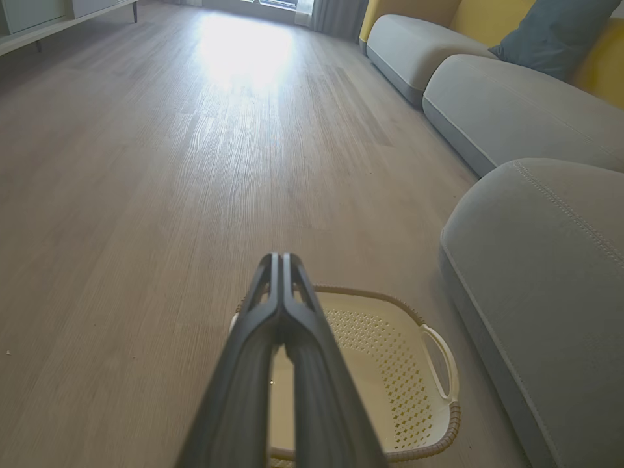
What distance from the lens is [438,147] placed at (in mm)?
1436

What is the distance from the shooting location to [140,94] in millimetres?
1204

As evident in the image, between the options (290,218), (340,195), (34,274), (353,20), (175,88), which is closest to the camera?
(34,274)

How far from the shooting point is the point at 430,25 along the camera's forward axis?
2.000 m

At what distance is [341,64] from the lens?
7.155 ft

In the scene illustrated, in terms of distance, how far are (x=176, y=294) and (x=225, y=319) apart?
0.113 meters

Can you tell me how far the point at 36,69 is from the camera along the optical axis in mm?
1179

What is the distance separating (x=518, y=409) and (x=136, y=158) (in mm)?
1045

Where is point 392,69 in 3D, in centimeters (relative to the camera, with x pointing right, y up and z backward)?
(48.9, 100.4, -192.3)

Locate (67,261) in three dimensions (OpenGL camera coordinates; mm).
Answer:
(-493, -56, -602)

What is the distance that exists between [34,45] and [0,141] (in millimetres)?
953

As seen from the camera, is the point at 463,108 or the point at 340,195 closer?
the point at 340,195

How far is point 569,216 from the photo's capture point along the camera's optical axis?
48.8cm

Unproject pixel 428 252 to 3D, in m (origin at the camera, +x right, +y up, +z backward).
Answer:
(0.311, -0.049, -0.883)

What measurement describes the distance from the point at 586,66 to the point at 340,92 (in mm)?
1073

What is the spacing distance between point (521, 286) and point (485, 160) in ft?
2.642

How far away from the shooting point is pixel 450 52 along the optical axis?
5.156 ft

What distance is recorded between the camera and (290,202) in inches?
35.43

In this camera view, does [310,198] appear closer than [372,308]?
No

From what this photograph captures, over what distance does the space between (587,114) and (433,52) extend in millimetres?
859

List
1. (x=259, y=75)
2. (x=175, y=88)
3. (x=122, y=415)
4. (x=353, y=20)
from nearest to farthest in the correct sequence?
1. (x=122, y=415)
2. (x=175, y=88)
3. (x=259, y=75)
4. (x=353, y=20)

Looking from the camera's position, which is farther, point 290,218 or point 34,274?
point 290,218

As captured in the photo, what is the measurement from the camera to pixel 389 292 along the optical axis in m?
0.738
